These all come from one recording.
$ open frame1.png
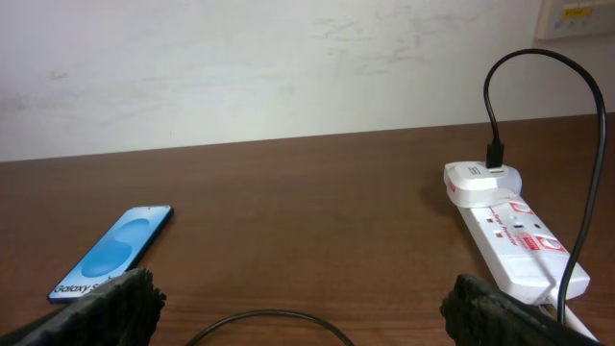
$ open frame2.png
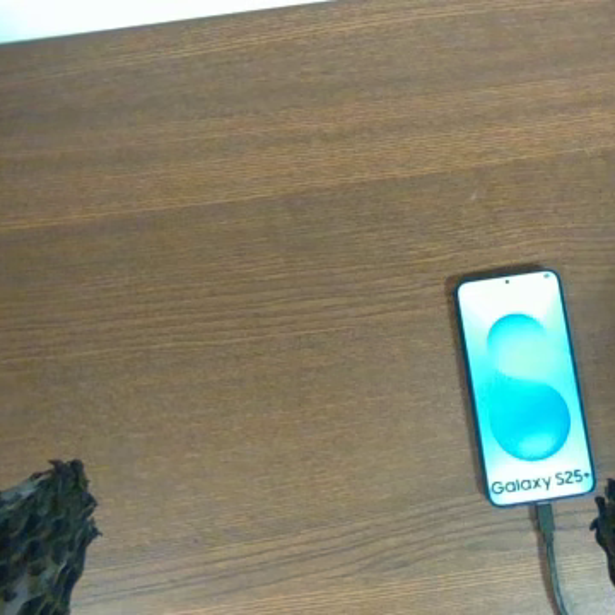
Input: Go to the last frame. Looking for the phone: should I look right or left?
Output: right
